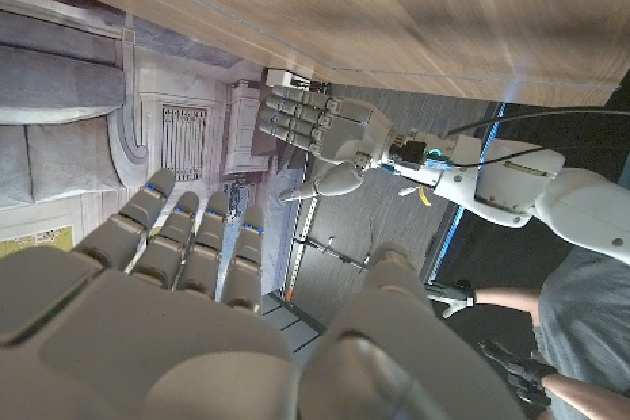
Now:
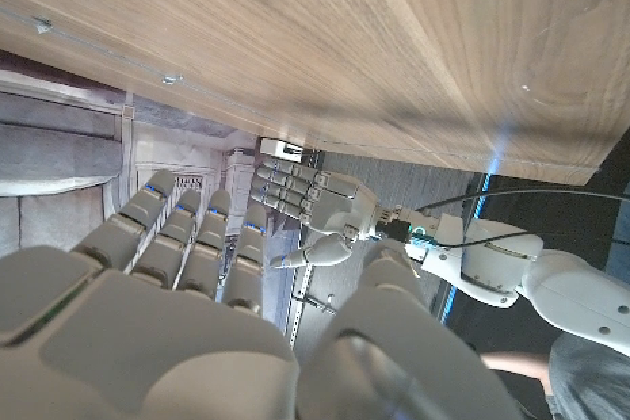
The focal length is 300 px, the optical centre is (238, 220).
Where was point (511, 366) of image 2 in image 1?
[503, 301]
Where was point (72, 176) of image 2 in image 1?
[76, 106]
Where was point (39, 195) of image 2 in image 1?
[45, 124]
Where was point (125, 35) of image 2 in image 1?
out of view
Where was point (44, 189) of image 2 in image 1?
[48, 117]
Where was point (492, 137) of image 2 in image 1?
[513, 48]
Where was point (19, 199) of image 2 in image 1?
[25, 128]
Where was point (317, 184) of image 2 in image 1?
[329, 111]
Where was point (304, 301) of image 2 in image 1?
[305, 243]
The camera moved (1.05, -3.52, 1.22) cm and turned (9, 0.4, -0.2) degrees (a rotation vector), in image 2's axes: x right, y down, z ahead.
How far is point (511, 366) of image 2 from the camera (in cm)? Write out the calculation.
In image 1: (503, 301)
Lens distortion: small, but non-square pixels can throw off triangulation
Depth ≈ 132.1 cm
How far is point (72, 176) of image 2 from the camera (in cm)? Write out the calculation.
In image 1: (76, 106)
Lens distortion: small, but non-square pixels can throw off triangulation
Depth ≈ 63.6 cm
